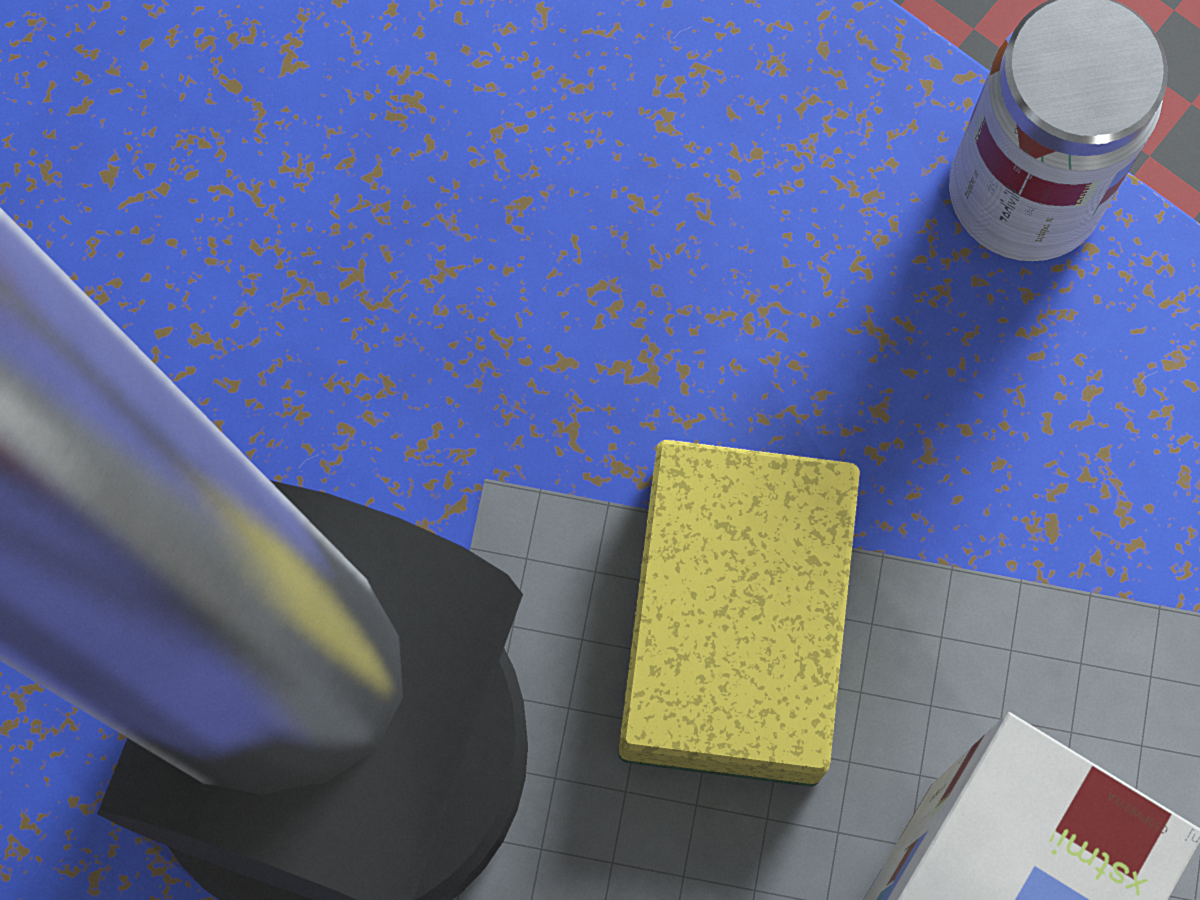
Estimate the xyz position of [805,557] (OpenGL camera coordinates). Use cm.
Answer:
(7.4, -3.9, -87.8)

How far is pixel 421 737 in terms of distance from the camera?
757 millimetres

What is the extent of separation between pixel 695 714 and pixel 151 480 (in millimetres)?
348

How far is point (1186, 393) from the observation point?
93.3 centimetres

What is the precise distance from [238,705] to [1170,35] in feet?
4.897

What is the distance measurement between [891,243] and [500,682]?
235 millimetres

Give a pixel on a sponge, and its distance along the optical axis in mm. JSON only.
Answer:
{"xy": [740, 614], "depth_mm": 872}

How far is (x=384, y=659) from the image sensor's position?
733mm

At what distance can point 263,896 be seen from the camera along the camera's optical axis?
0.842 meters

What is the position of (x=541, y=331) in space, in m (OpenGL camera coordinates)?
(-0.022, 0.045, -0.936)

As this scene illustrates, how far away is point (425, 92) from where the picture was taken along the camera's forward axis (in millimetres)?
962

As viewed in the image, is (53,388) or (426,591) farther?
(426,591)

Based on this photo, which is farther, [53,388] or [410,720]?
[410,720]

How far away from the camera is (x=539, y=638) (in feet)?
2.964

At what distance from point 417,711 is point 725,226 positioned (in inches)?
10.90

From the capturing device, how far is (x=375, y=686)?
72.6 cm

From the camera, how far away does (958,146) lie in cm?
95.9

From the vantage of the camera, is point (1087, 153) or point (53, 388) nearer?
point (53, 388)
